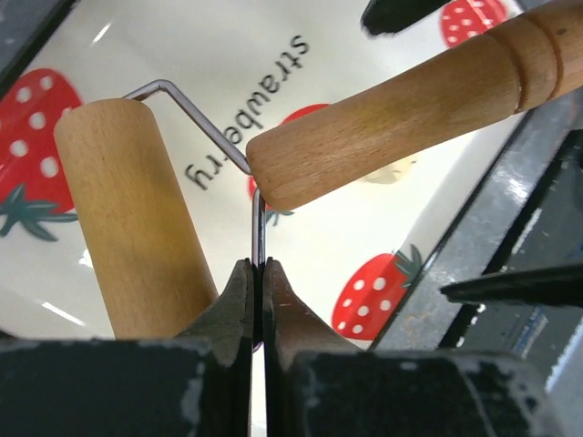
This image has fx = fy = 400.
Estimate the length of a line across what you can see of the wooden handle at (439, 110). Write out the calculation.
True span: about 2.5 cm
Edges: (419, 64), (452, 137)
Span in the image = sqrt((452 - 419)^2 + (137 - 64)^2) = 80 px
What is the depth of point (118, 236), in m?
0.135
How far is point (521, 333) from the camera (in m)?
0.335
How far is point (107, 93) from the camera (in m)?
0.206
